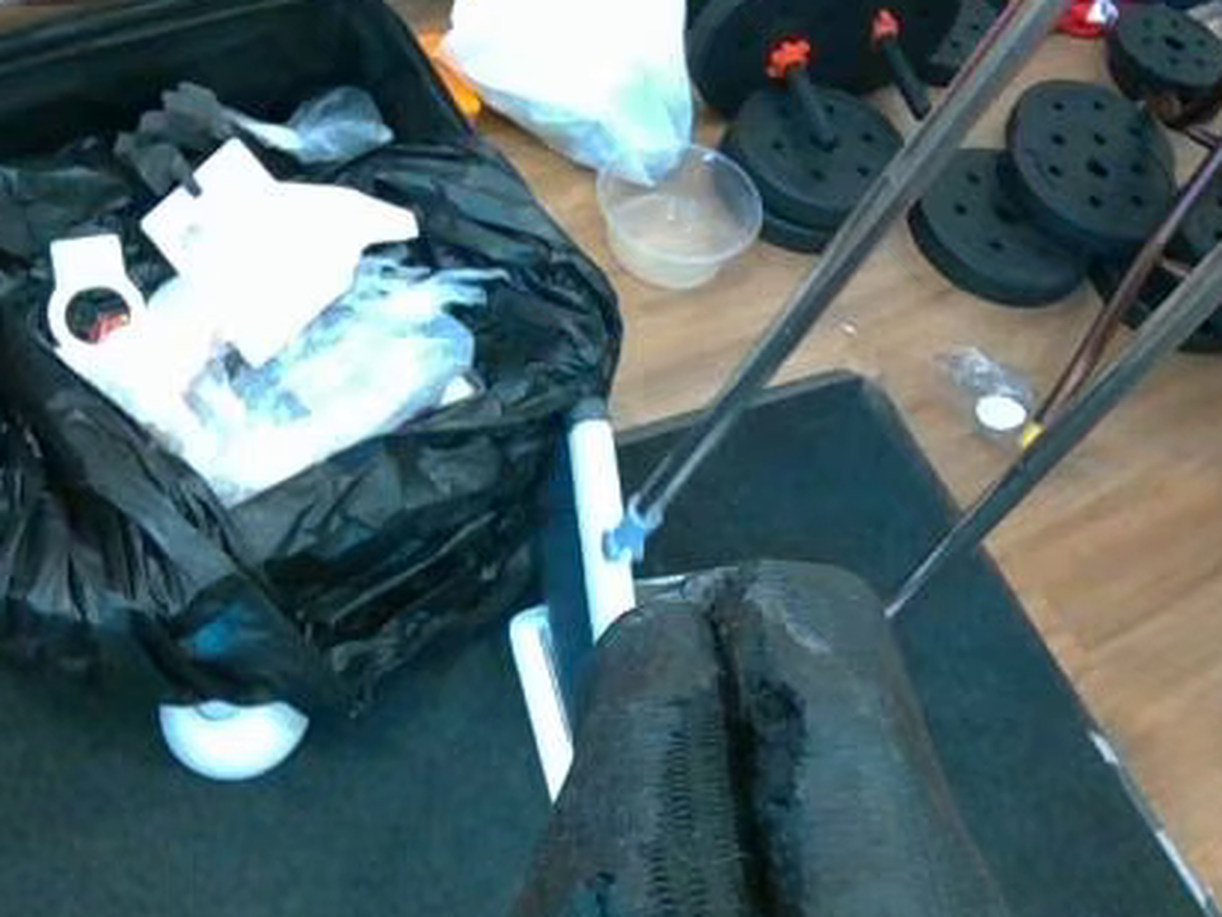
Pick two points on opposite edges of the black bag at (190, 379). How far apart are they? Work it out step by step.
Actual size ≈ 47.8 cm
Opposite edges: (101, 14), (266, 691)
Apparent size = √((266 − 101)² + (691 − 14)²) = 697 px
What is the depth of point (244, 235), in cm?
86.3
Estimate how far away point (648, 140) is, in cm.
124.1
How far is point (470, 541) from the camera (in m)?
0.875
